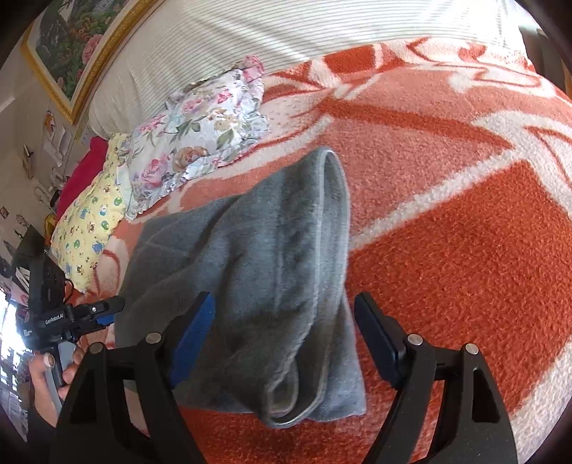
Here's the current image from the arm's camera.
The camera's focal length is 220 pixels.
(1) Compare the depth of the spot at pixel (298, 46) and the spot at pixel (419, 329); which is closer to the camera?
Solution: The spot at pixel (419, 329)
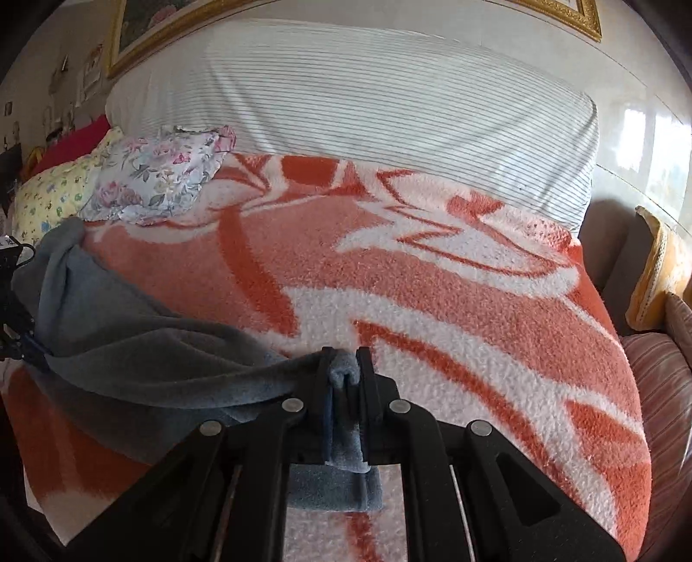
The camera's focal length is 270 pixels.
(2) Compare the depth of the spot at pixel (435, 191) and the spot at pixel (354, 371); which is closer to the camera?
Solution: The spot at pixel (354, 371)
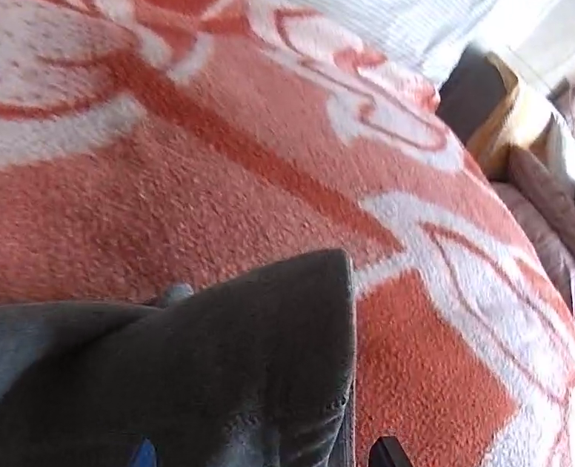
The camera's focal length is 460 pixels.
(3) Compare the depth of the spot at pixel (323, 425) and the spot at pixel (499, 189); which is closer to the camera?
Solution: The spot at pixel (323, 425)
